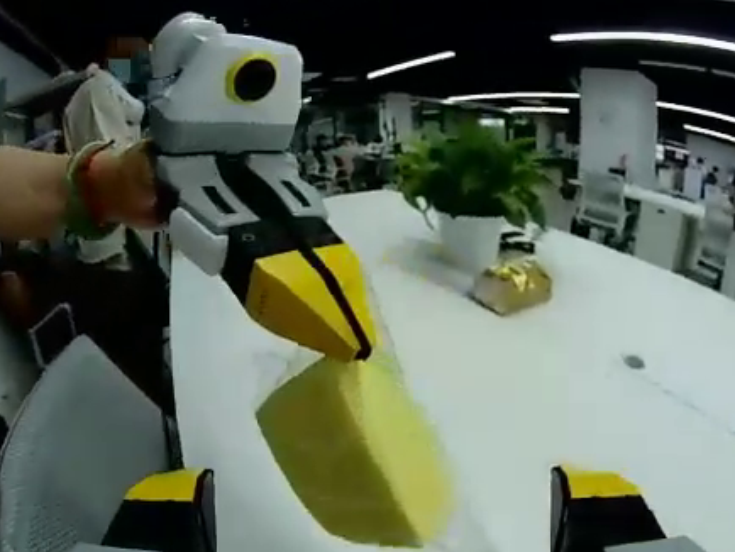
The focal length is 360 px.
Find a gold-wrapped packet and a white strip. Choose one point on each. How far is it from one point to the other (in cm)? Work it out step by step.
Gold-wrapped packet: pixel (512, 287), depth ≈ 58.6 cm
White strip: pixel (449, 55), depth ≈ 416.0 cm
Difference across the image ≈ 387.0 cm
Depth difference = 416.0 - 58.6 = 357.4 cm
Straight-line distance = √(difference across the image² + depth difference²) = √(387.0² + 357.4²) = 526.8 cm
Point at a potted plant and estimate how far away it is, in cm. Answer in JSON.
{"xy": [478, 178], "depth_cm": 65.9}
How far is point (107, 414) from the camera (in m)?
0.273
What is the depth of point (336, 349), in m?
0.126
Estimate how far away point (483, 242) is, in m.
0.745
